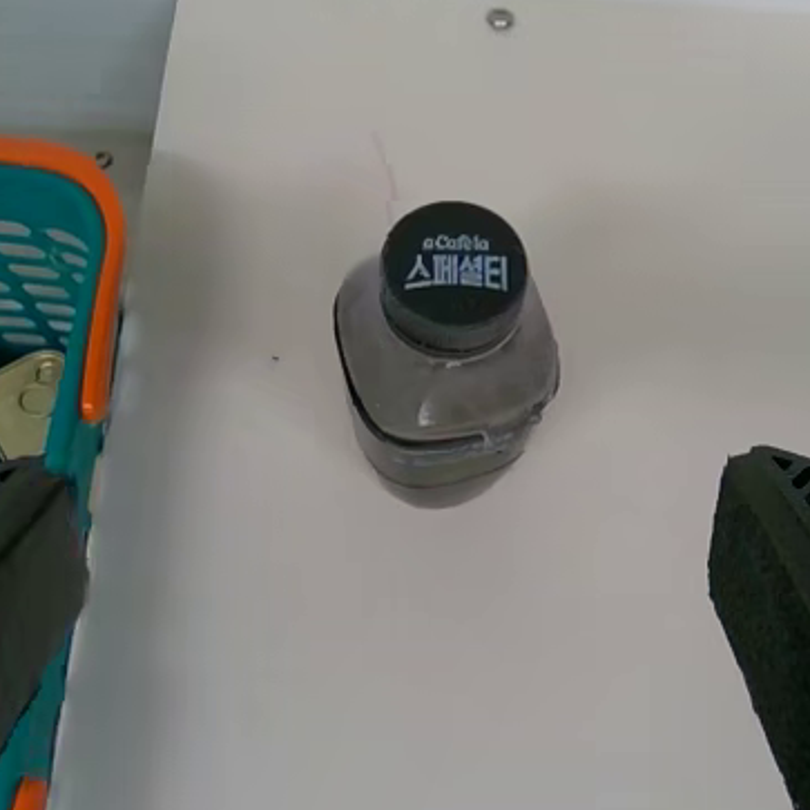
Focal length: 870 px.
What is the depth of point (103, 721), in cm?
33.7
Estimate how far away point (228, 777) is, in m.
0.333
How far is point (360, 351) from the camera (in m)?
0.255
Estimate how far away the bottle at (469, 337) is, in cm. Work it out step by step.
True size ≈ 6.4 cm
Endpoints: (342, 369), (547, 318)
Apparent size = √((547 - 342)² + (369 - 318)²) = 211 px
Depth = focal length × true size / apparent size = 870 × 6.4 / 211 = 26.4 cm
